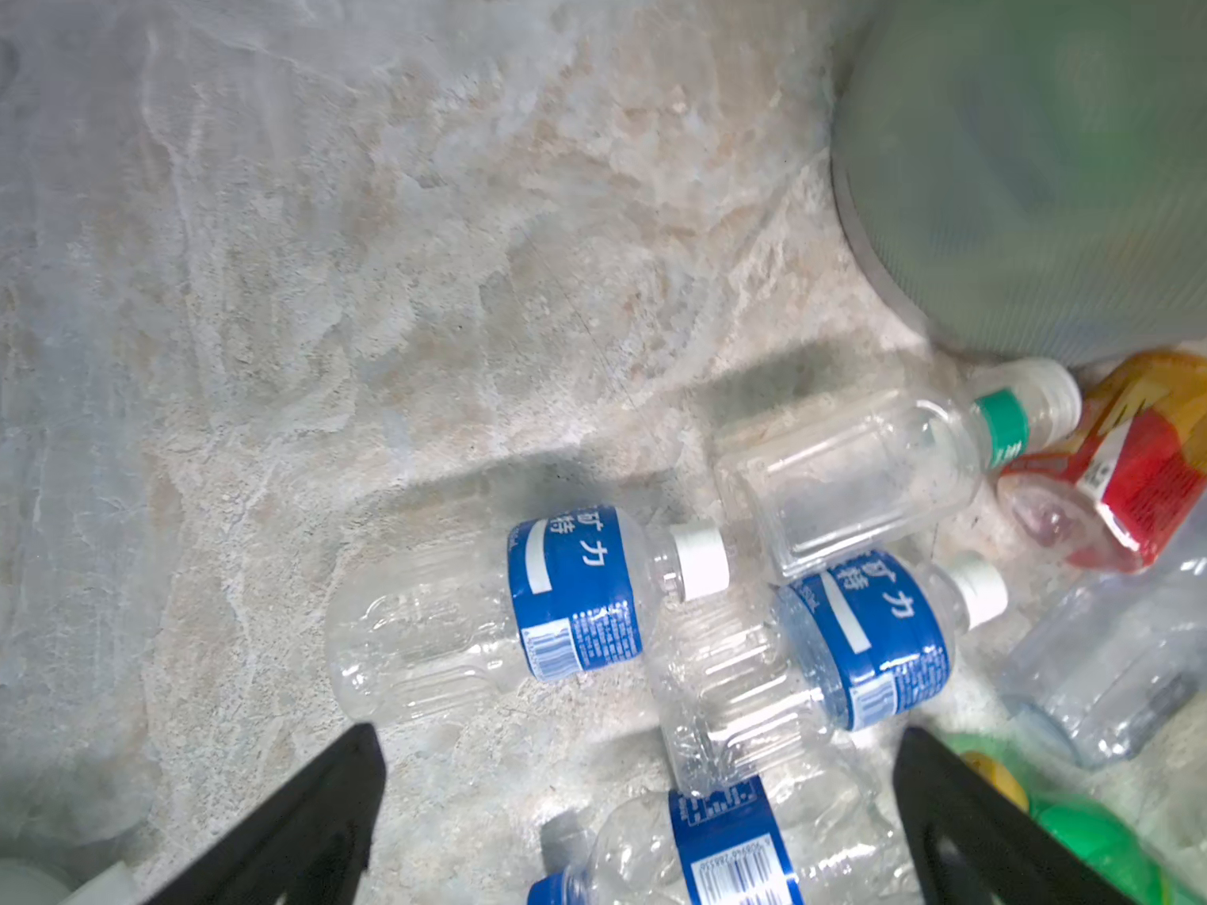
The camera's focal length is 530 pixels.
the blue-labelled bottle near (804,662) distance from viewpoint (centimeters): 24.4
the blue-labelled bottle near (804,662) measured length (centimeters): 16.9
